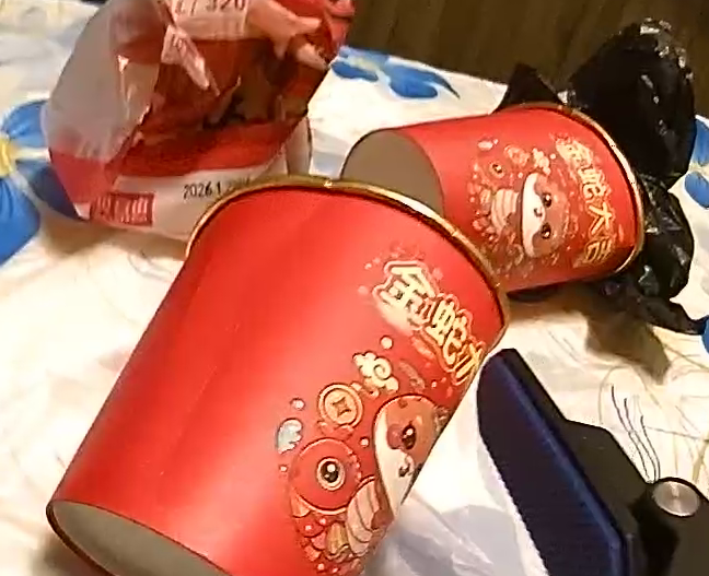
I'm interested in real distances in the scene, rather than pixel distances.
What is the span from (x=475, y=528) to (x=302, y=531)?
0.077 m

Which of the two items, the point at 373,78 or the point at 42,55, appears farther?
the point at 373,78

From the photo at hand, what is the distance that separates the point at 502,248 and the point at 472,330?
5.6 centimetres

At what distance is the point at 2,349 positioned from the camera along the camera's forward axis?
15.0cm

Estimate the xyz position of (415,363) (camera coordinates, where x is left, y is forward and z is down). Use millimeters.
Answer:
(-11, 120, 14)

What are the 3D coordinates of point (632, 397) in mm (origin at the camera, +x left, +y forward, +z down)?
(-94, 209, 39)

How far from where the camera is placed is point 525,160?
193 mm

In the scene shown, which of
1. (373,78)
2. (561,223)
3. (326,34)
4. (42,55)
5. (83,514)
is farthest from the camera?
(373,78)

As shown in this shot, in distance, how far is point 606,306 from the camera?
0.239m

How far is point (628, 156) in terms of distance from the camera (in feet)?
0.732

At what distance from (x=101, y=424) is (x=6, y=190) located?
12.1cm

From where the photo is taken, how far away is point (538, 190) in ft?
0.623

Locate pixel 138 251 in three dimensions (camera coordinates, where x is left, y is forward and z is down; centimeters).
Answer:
(6.4, 19.1, -1.0)

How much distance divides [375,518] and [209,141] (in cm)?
11.3

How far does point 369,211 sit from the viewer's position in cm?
13.6

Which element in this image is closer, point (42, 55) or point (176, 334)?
point (176, 334)

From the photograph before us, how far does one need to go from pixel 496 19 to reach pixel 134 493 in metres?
0.809

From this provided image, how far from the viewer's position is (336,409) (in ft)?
0.356

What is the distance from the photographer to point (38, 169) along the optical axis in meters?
0.204

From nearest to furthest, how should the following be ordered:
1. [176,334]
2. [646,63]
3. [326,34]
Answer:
[176,334]
[326,34]
[646,63]

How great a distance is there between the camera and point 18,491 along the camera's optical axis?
12.6 centimetres

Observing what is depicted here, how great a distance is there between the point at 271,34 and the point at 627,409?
0.159m

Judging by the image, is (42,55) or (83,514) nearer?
(83,514)
